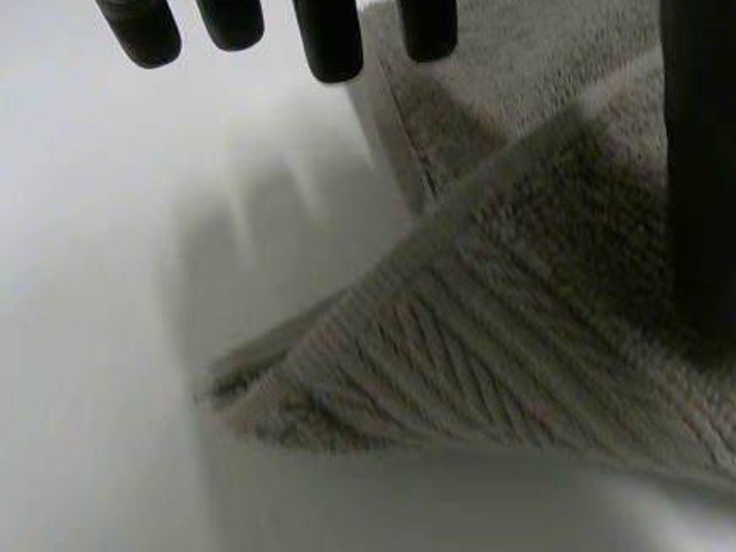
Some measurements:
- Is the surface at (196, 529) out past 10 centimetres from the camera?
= Yes
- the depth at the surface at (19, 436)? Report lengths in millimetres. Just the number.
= 258
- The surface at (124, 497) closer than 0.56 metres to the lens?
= Yes
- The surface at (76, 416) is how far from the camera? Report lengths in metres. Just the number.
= 0.256
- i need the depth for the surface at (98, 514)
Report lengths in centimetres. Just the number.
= 23.2
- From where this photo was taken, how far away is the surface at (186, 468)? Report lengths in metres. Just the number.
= 0.231
